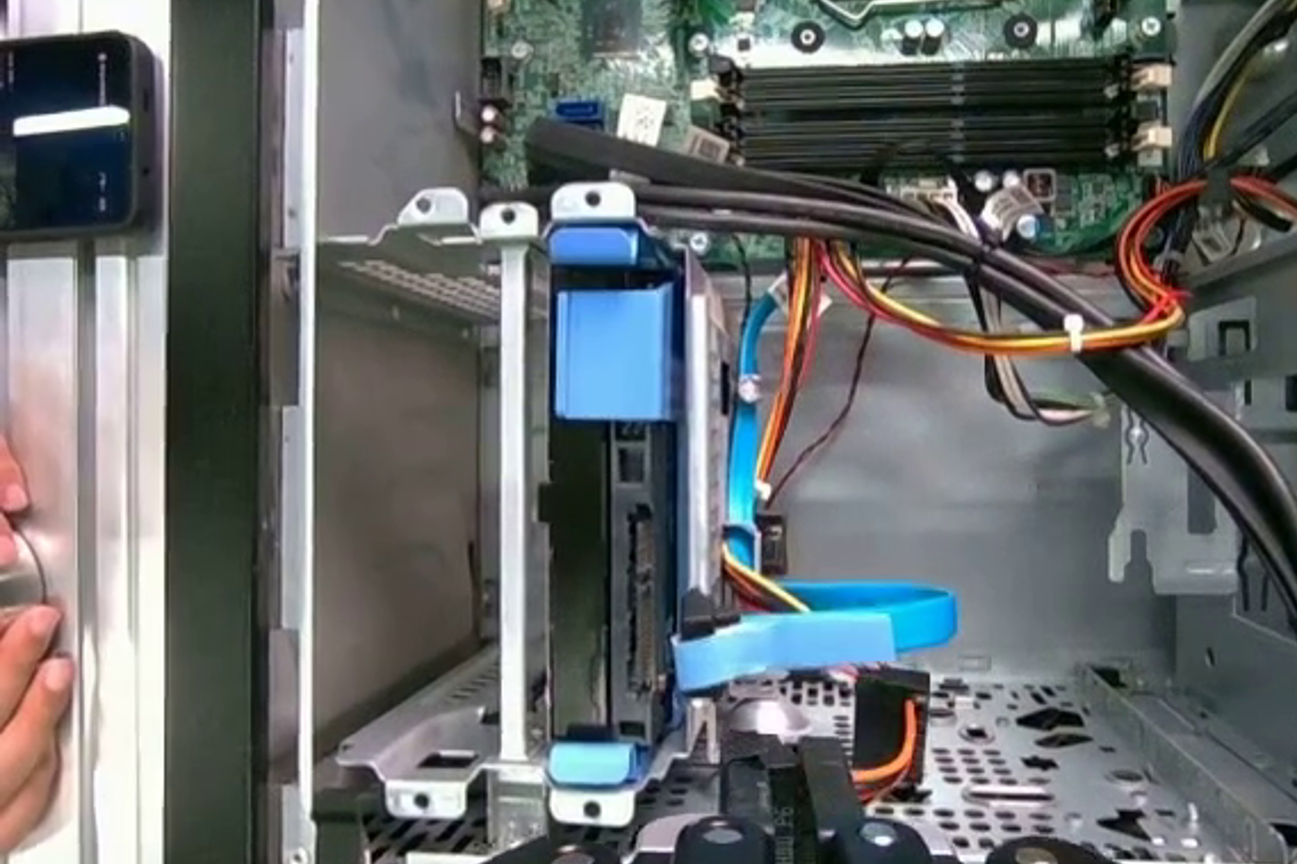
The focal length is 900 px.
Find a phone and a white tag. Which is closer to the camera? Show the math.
Phone: at (78, 92), depth ≈ 35.2 cm
White tag: at (641, 115), depth ≈ 25.7 cm
Compare the depths: 25.7 < 35.2
Closer to the camera: white tag
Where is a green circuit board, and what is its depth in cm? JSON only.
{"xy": [580, 30], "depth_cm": 33.1}
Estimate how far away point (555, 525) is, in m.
0.189
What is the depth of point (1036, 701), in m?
0.298
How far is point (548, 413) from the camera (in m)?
0.189
